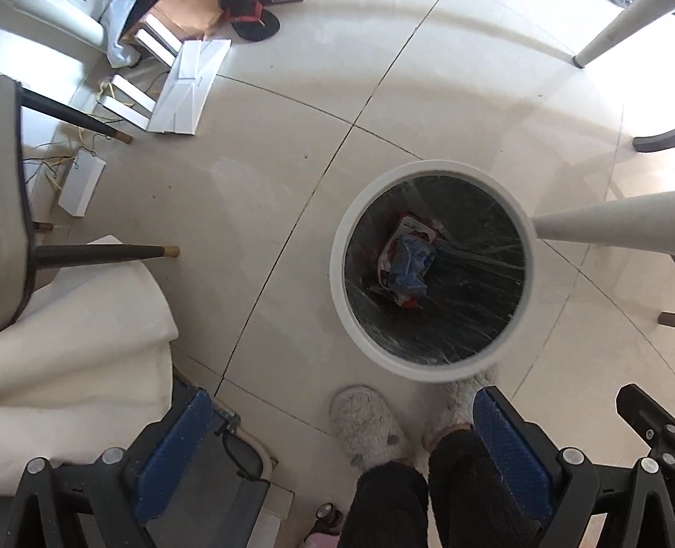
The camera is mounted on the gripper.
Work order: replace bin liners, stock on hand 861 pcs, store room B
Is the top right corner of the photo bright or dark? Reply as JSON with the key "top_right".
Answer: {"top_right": "bright"}
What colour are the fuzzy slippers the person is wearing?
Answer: Light grey
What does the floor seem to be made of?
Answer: Glossy tiles
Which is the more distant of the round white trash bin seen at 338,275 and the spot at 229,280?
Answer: The spot at 229,280.
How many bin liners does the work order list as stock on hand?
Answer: 861 pcs
